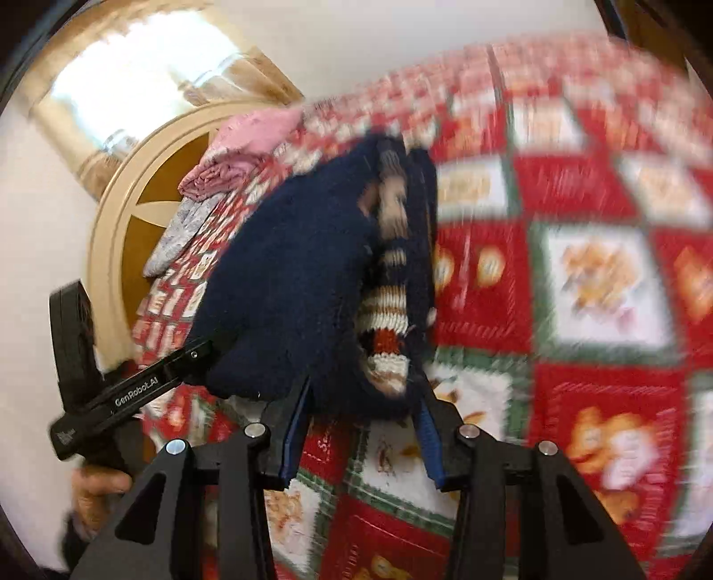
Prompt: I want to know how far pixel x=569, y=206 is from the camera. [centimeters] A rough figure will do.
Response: 15

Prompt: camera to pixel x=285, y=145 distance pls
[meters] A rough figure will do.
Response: 0.91

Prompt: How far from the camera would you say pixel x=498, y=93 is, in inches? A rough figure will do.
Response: 13

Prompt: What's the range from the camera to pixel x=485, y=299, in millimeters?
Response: 152

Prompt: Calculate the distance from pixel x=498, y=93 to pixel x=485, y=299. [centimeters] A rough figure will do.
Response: 43

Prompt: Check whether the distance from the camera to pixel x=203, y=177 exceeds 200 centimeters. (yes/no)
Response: no

